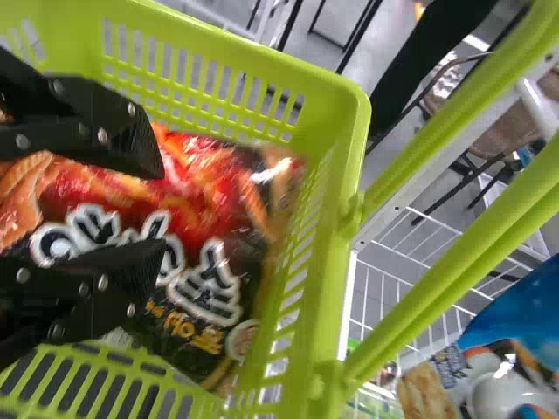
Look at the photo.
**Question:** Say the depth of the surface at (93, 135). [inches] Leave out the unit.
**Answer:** 4.8

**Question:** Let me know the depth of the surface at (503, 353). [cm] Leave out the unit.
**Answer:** 30.4

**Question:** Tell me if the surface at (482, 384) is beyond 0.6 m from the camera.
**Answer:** Nope

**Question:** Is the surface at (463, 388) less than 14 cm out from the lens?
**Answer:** Nope

